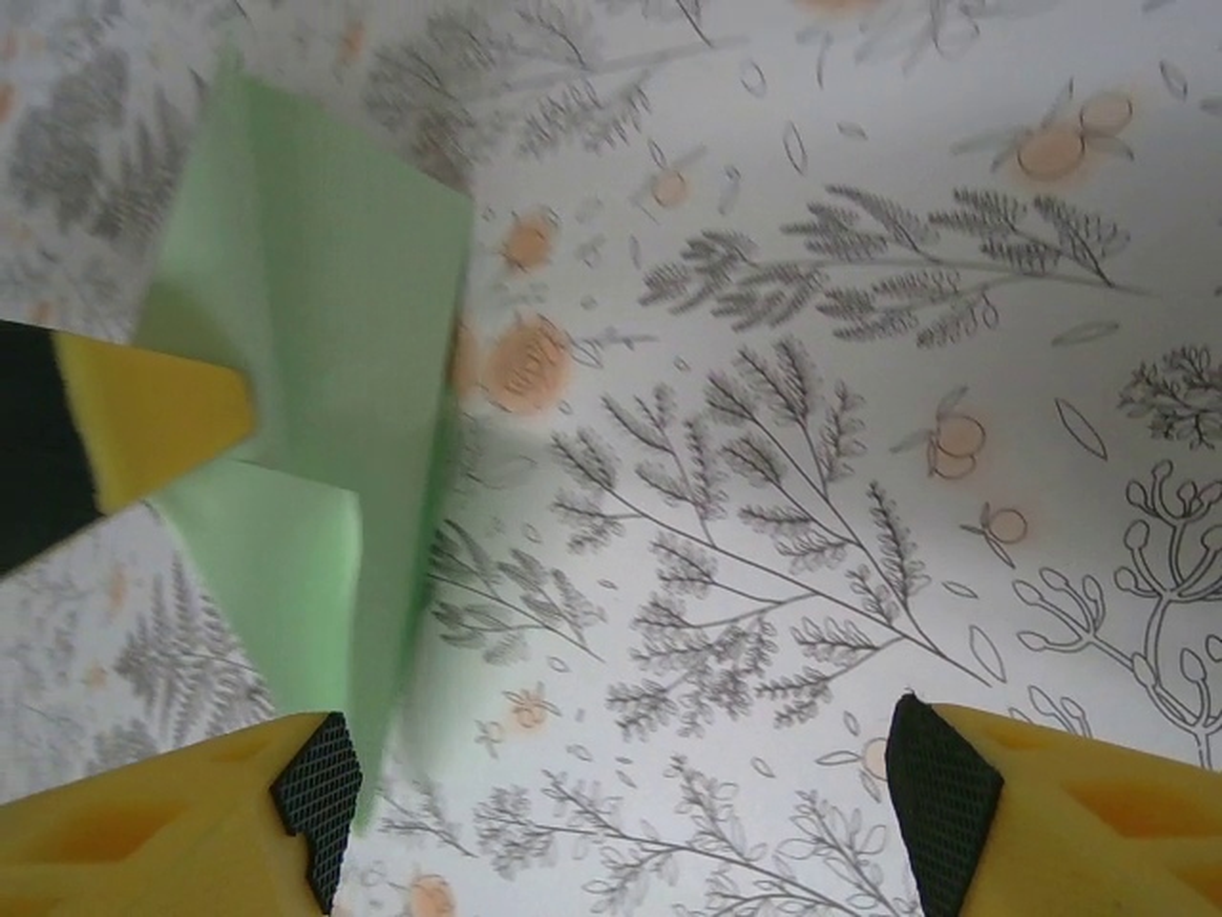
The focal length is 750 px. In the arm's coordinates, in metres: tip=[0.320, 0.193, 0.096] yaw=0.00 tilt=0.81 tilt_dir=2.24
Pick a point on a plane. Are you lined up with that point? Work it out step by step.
Plane: at (316, 383)
Going straight down, the gripper lands at: (832, 670)
Gap right in the picture: about -0.106 m
Gap up in the picture: about 0.070 m
Picture right, in the arm's axes = (cos(yaw), sin(yaw)) = (cos(0.00), sin(0.00)) = (1.000, 0.000)
Picture up, in the arm's axes = (-sin(yaw), cos(yaw)) = (0.000, 1.000)
Move = gap right * picture right + gap up * picture up = -0.106 * (1.000, 0.000) + 0.070 * (0.000, 1.000) = (-0.106, 0.070) m
Goal = tip + move = (0.320, 0.193) + (-0.106, 0.070) = (0.214, 0.263) m
Distance to move = sqrt((-0.106)^2 + 0.070^2) = 0.127 m
Lined up (within 0.02 m)? 0.127 >= 0.02, so no
